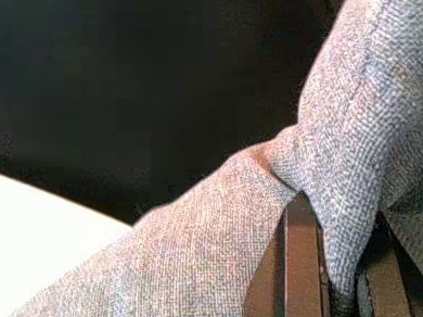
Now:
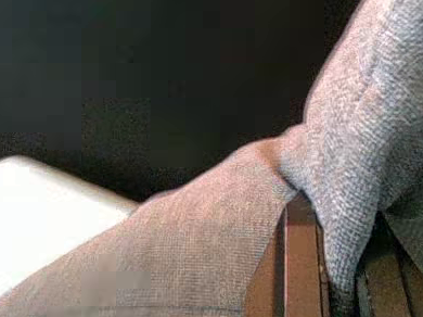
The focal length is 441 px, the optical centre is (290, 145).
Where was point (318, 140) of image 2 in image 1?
moved
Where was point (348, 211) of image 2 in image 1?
moved
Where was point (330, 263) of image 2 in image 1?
moved
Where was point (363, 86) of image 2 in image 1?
moved
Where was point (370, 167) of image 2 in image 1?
moved
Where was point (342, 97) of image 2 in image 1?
moved
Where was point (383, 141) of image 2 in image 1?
moved
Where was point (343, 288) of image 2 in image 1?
moved
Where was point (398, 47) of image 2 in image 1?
moved
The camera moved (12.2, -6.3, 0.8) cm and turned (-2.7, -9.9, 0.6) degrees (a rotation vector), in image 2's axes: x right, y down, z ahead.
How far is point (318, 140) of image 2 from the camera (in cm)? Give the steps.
In image 1: it moved, so can't triangulate
Depth by eye ~ 8.6 cm
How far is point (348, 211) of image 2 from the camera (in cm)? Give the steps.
In image 1: it moved, so can't triangulate
Depth by eye ~ 7.6 cm
